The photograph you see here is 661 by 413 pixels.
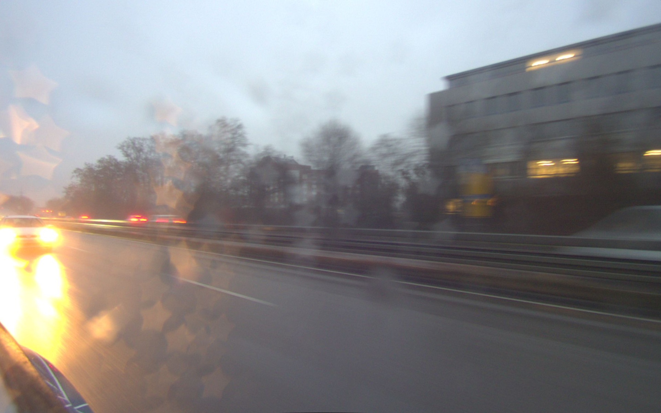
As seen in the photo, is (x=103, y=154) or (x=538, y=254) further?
(x=538, y=254)

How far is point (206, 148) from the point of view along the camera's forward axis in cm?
5906

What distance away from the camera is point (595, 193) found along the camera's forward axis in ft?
70.0

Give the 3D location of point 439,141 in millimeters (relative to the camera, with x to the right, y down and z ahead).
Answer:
(9928, -5402, 29974)

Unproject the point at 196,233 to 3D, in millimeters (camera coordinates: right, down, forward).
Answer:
(-6454, 1381, 17165)

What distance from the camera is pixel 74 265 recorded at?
10166 millimetres

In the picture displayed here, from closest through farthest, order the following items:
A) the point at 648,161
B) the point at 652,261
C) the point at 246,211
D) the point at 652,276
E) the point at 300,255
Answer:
the point at 652,276 < the point at 652,261 < the point at 300,255 < the point at 648,161 < the point at 246,211

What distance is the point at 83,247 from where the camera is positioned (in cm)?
1632

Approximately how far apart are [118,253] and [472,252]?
1291cm

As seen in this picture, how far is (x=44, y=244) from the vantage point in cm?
1552

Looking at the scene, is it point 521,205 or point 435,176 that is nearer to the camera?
point 521,205

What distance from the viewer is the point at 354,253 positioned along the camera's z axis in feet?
33.6

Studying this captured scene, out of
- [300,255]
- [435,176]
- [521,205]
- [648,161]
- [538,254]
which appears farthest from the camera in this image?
[435,176]

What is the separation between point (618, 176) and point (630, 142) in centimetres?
212

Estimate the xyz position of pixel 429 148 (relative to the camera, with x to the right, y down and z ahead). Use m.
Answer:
(9.04, -4.75, 29.73)

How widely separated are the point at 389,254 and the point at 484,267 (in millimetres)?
2412

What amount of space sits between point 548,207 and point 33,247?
2859cm

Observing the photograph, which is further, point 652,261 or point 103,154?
point 652,261

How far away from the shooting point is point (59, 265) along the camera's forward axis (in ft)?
33.1

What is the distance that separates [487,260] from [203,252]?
39.4 ft

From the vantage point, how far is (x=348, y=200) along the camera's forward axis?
1449 inches

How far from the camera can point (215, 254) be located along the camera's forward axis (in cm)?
1380

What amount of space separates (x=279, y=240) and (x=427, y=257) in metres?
5.95
